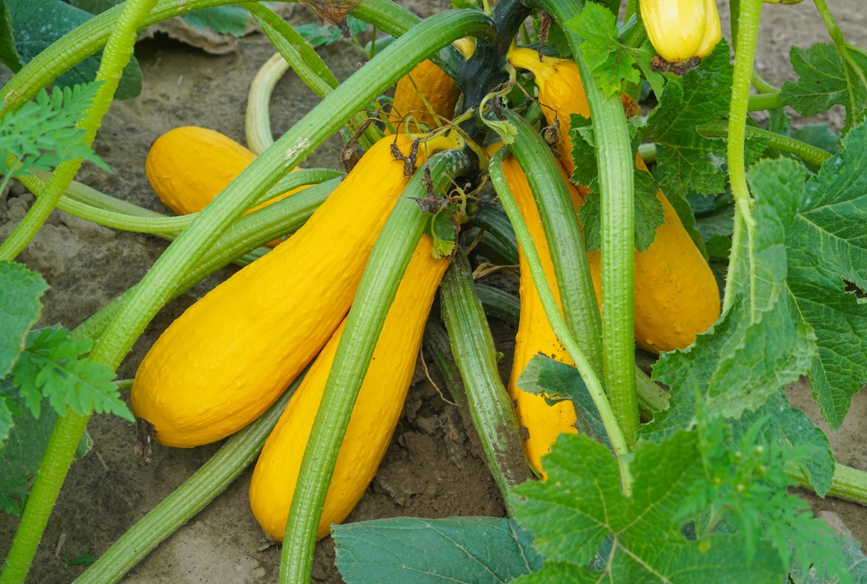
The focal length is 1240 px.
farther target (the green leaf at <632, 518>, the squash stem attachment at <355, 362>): the squash stem attachment
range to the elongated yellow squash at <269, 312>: 75.2 centimeters
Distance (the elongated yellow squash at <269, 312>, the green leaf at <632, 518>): 28.3 centimeters
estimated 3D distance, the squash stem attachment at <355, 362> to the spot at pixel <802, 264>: 24.3 centimeters
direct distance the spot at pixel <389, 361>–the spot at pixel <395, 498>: 9.3 centimeters
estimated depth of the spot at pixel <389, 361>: 75.7 centimeters
